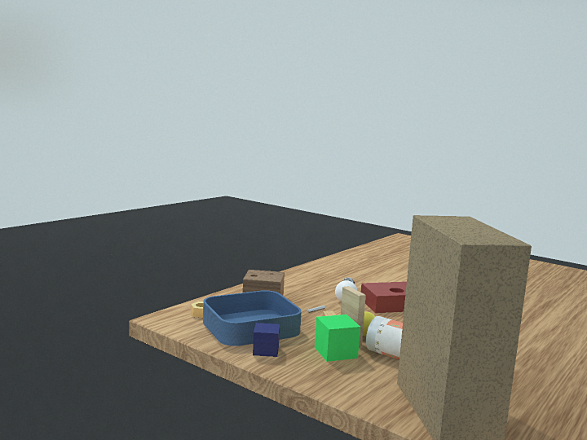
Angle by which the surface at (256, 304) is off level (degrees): 90
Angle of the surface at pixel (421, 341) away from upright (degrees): 0
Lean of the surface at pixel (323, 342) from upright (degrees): 0
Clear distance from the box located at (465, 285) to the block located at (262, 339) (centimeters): 18
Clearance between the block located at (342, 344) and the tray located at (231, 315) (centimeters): 5
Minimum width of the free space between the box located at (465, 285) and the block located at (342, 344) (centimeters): 9
